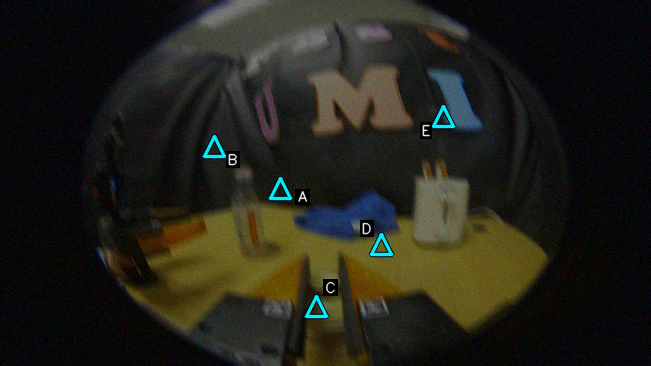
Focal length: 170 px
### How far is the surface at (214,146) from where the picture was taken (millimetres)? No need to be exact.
The depth is 853 mm.

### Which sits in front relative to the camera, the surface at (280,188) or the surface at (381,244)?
The surface at (381,244), by the look of it.

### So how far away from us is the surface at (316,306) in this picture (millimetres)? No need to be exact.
The camera is 85 mm from the surface at (316,306).

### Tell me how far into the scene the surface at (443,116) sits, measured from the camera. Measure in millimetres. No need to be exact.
431 mm.

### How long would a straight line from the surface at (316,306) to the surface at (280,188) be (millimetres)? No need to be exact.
Just about 714 mm.

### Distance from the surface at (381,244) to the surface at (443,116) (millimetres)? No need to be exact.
Looks like 550 mm.

